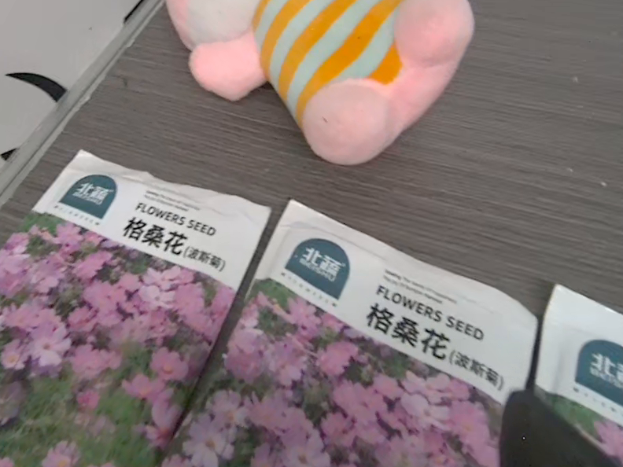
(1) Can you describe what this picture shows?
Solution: Three flower seed packets with pink blossoms printed on them lie on a dark wood-grain surface, below a pink plush toy with an orange and light blue striped body.
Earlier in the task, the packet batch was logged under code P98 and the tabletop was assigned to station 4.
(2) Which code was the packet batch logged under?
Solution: P98
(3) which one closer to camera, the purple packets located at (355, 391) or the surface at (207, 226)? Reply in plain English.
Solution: In the depth comparison of the purple packets located at (355, 391) and the surface at (207, 226), the closer one is the purple packets located at (355, 391).
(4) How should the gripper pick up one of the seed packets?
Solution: Pinch it gently by an edge so the thin packet doesn't crumple or tear.
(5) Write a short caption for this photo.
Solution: Flower seed packets lined up beside a striped plush toy.
